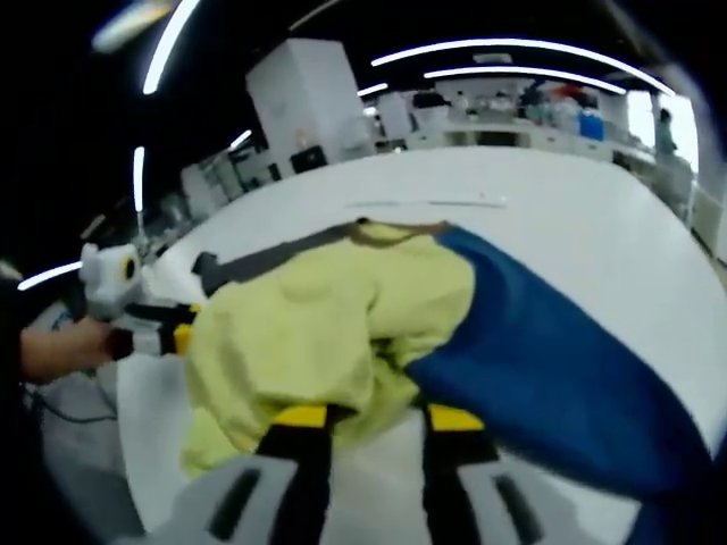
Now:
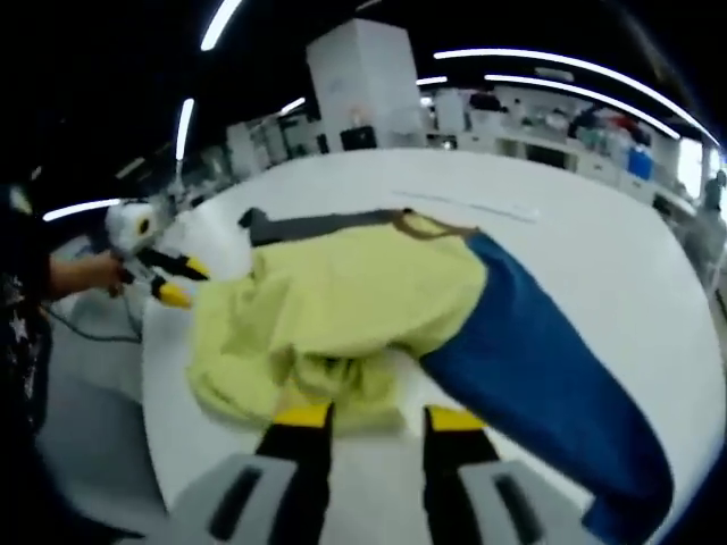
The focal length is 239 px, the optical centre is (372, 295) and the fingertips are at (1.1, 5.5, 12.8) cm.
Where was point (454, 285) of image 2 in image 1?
[438, 285]
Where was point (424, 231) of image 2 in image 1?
[385, 237]
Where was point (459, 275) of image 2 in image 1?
[439, 274]
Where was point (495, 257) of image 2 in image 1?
[472, 247]
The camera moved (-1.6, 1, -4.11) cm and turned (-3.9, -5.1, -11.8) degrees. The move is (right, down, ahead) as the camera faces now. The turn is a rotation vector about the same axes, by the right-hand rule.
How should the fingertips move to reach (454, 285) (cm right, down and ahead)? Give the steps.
Same point in image 1: (438, 285)
Lens distortion: too large to triangulate
Depth by eye ≈ 21.3 cm
Right of the camera ≈ 7.6 cm
Down from the camera ≈ -0.9 cm
Offset = (right, down, depth) - fingertips = (7.6, -0.9, 21.3) - (1.1, 5.5, 12.8) = (6.5, -6.4, 8.5) cm
Between the fingers? no
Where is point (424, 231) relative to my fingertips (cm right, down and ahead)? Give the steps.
Same point in image 1: (385, 237)
Lens distortion: small
With the camera's turn undone = (385, 237) rotated by (3.9, 5.1, 11.8) degrees = (421, 225)
Disparity in y = 225 - 231 = -6 px, too small to triangulate
Depth by eye ≈ 31.3 cm
Right of the camera ≈ 7.0 cm
Down from the camera ≈ -8.8 cm
Offset = (right, down, depth) - fingertips = (7.0, -8.8, 31.3) - (1.1, 5.5, 12.8) = (5.9, -14.3, 18.5) cm
Between the fingers? no
